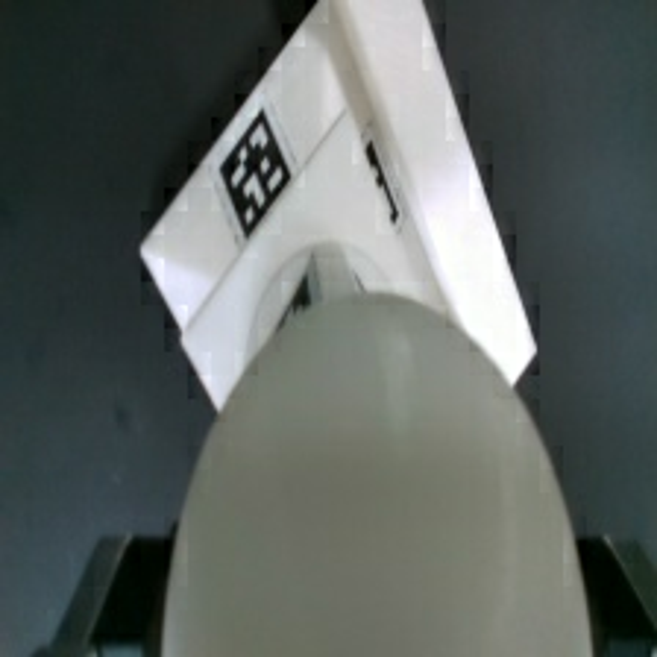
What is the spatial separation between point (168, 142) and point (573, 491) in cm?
20.4

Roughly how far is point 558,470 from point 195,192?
0.180m

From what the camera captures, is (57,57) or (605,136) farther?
(605,136)

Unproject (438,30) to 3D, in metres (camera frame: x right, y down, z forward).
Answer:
(0.041, -0.064, 0.182)

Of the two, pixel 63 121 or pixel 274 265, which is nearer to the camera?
pixel 274 265

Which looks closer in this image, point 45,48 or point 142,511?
point 45,48

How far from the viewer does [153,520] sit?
0.194 metres

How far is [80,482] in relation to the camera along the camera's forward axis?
0.187m

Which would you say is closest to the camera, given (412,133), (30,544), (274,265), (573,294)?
(274,265)

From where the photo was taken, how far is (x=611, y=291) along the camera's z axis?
0.698 feet

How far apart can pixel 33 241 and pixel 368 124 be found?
0.125m

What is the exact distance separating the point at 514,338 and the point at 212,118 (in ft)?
0.401

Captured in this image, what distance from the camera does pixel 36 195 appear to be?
16.8 centimetres

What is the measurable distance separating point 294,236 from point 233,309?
20 millimetres

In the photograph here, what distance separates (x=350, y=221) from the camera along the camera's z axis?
12.3 cm

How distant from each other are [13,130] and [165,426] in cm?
8.1

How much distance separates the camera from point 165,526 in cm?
19.5

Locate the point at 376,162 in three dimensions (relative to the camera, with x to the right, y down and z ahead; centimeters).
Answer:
(1.6, -3.3, 17.1)

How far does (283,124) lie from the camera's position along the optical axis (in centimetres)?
16.0

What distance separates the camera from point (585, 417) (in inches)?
8.69

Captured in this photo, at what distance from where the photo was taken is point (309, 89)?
16.1 centimetres

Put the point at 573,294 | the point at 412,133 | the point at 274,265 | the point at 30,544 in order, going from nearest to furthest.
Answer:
the point at 274,265, the point at 412,133, the point at 30,544, the point at 573,294

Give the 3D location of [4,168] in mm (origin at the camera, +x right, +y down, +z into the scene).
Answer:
(-117, -31, 165)
